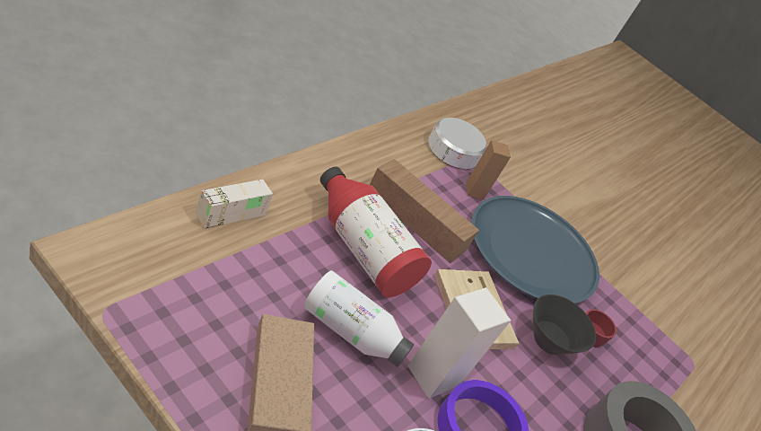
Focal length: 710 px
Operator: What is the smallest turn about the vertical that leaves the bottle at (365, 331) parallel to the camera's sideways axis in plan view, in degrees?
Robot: 32
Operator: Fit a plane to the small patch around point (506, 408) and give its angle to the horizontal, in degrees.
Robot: 89
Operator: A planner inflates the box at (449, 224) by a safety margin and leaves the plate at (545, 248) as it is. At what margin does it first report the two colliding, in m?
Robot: 0.008
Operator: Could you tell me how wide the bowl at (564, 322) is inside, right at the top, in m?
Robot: 0.080
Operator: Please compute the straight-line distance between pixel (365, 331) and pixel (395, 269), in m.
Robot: 0.087
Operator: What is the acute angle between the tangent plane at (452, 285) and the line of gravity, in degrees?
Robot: 90
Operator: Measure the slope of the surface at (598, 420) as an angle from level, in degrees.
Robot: 90
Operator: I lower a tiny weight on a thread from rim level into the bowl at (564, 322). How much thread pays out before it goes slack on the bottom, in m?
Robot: 0.030
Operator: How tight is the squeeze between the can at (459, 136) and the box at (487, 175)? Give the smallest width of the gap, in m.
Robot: 0.027
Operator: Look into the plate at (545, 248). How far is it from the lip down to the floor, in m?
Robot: 0.015
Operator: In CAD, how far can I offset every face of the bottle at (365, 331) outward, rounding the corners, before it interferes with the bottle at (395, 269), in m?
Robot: 0.031
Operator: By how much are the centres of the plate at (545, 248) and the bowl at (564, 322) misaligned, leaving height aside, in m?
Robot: 0.144
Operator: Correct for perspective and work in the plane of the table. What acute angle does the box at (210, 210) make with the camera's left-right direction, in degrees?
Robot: 35
